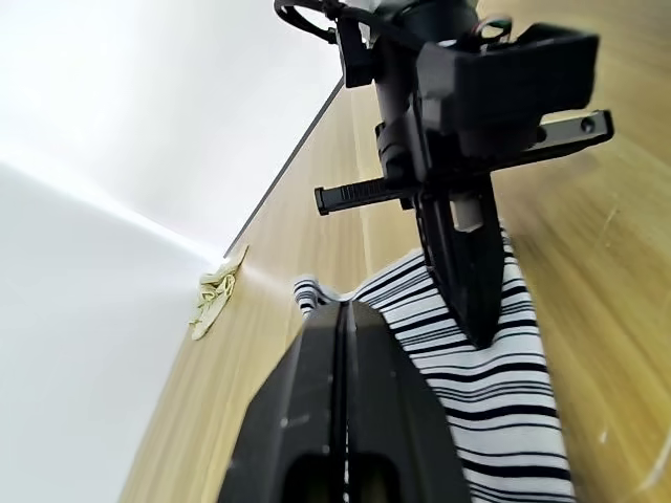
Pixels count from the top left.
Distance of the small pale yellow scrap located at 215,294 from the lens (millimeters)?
Roughly 729 mm from the viewpoint.

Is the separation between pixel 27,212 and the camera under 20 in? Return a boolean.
false

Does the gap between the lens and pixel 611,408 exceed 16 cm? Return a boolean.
false

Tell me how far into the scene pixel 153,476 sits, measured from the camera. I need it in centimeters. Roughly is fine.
51 cm from the camera.

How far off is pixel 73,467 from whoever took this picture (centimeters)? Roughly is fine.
I'd say 56 cm.

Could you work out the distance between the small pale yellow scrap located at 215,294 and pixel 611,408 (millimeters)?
726 mm or so.

